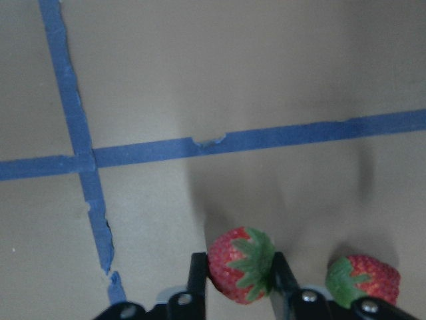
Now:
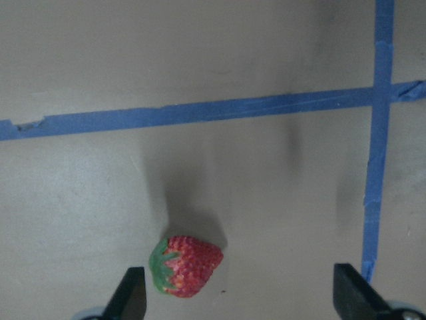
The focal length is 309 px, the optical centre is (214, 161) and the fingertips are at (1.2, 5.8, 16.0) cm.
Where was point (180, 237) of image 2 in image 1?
[360, 256]
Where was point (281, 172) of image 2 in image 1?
out of view
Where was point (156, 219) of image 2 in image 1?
[327, 236]
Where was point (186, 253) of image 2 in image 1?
[377, 275]
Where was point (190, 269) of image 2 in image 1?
[385, 293]
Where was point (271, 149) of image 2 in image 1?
out of view
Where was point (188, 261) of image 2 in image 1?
[382, 284]
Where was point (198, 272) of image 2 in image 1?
[392, 295]
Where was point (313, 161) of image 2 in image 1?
out of view
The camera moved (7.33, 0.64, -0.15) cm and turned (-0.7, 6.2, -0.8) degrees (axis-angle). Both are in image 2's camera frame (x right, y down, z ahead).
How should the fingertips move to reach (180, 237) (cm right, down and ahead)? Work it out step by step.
Match in image 1: (360, 256)
Lens distortion: small
Corrected for the turn = (360, 256) rotated by (0.7, -6.2, 0.8) degrees = (319, 250)
Shift in x = 319 - 180 = 139 px
Pixels from centre = 319 - 214 = 105 px
Depth = (focal length * move right - pixels from centre * move ahead) / shift = (309 * 7.33 - 105 * (-0.15)) / 139 = (2264.97 - (-15.75)) / 139 = 2280.72 / 139 = 16.4 cm
Right of the camera = (x - centre x) * depth / focal length = (180 - 214) * 16.4 / 309 = -1.8 cm
Down from the camera = (y - centre y) * depth / focal length = (237 - 161) * 16.4 / 309 = 4.0 cm
Offset = (right, down, depth) - fingertips = (-1.8, 4.0, 16.4) - (1.2, 5.8, 16.0) = (-3.0, -1.8, 0.4) cm
Between the fingers? maybe
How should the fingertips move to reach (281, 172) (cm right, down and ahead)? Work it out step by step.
Match in image 1: out of view, so can't triangulate
Depth by eye ~ 17.1 cm
Right of the camera = (x - centre x) * depth / focal length = (281 - 214) * 17.1 / 309 = 3.7 cm
Down from the camera = (y - centre y) * depth / focal length = (172 - 161) * 17.1 / 309 = 0.6 cm
Offset = (right, down, depth) - fingertips = (3.7, 0.6, 17.1) - (1.2, 5.8, 16.0) = (2.5, -5.2, 1.1) cm
Between the fingers? no
